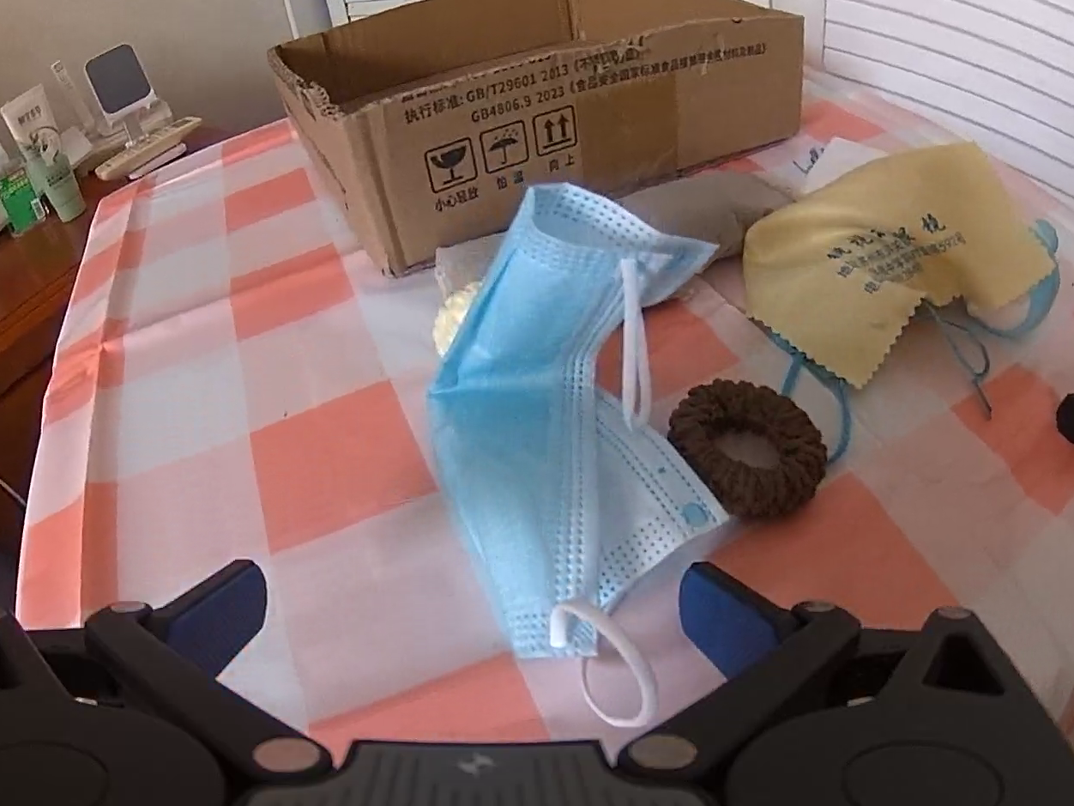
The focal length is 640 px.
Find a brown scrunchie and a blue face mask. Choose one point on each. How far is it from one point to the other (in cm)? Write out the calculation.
Brown scrunchie: at (718, 409), depth ≈ 17.7 cm
Blue face mask: at (570, 499), depth ≈ 15.5 cm
Difference across the image ≈ 5.3 cm
Depth difference = 17.7 − 15.5 = 2.2 cm
Straight-line distance = √(difference across the image² + depth difference²) = √(5.3² + 2.2²) = 5.7 cm
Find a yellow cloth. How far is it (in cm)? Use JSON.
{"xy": [841, 266], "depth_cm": 19.6}
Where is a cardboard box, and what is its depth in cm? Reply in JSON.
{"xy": [427, 112], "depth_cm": 22.1}
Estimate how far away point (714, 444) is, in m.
0.17
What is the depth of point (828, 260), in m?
0.20
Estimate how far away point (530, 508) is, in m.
0.15
